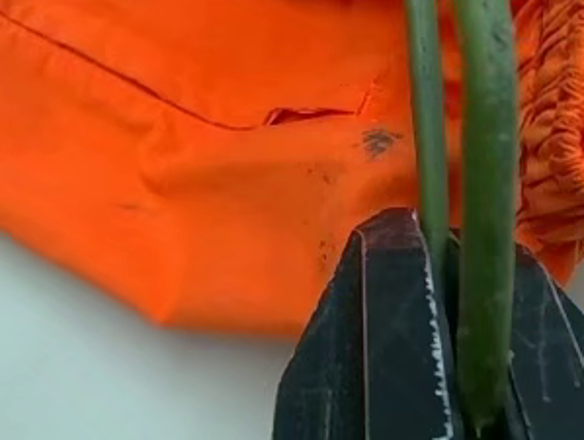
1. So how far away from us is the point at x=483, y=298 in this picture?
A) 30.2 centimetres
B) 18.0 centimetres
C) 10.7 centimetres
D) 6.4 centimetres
D
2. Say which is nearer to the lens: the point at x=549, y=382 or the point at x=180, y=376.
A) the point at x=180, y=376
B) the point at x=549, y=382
B
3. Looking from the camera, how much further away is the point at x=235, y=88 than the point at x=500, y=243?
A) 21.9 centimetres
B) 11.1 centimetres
B
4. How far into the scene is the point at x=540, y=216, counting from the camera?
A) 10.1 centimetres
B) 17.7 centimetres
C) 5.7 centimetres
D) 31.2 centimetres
A
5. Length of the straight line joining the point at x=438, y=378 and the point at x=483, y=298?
0.8 centimetres
